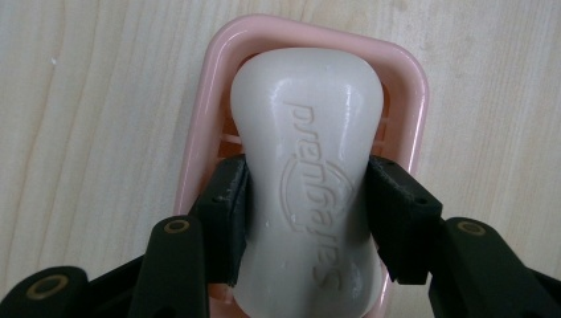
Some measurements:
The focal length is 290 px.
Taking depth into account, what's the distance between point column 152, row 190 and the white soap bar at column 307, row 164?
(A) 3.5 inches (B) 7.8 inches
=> A
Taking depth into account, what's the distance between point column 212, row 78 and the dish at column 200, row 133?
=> 0.8 inches
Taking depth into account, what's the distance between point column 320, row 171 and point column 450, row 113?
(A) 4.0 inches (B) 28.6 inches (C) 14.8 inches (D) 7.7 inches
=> A
